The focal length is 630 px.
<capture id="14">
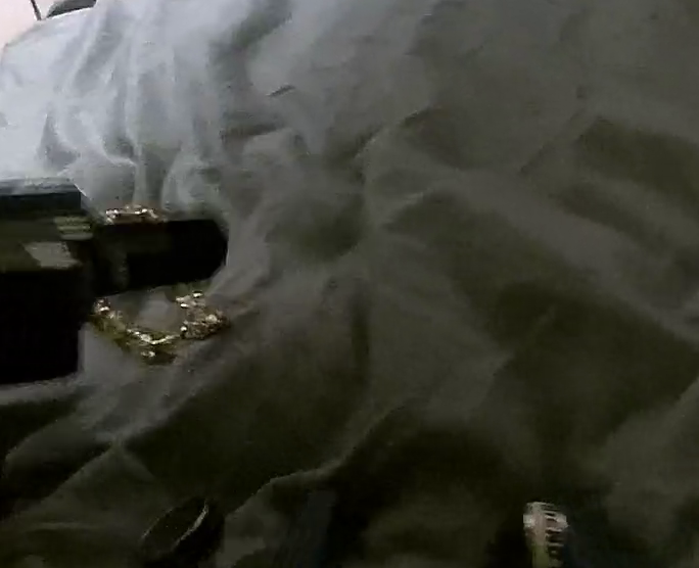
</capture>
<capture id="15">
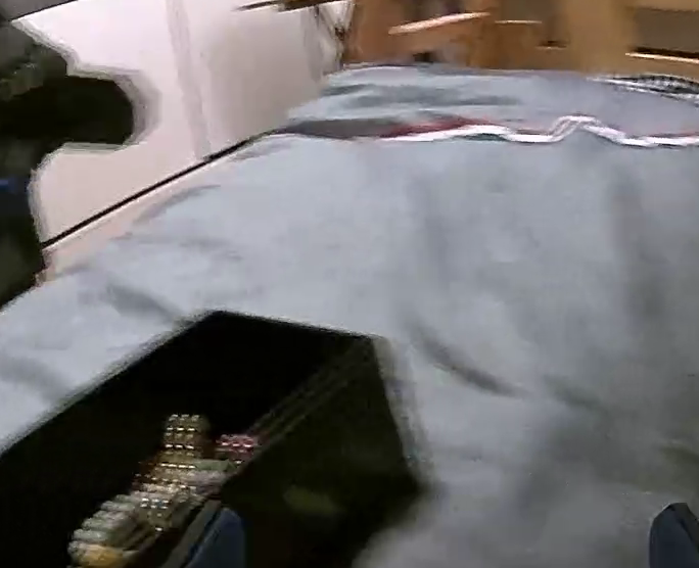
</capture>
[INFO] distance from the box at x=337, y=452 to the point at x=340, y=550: 3.7 centimeters
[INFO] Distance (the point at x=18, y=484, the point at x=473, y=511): 18.5 centimeters
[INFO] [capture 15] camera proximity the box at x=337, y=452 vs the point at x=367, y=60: the box at x=337, y=452
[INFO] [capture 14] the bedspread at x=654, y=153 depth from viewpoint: 15.6 centimeters
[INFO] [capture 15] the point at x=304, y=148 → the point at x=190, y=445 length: 39.6 centimeters
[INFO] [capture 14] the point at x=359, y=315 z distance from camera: 14.3 centimeters
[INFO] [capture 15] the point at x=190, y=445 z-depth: 28.8 centimeters
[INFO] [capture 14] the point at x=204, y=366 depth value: 14.8 centimeters
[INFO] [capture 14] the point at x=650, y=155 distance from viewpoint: 15.6 centimeters
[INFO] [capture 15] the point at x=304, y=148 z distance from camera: 62.3 centimeters
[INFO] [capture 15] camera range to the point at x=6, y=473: 22.4 centimeters
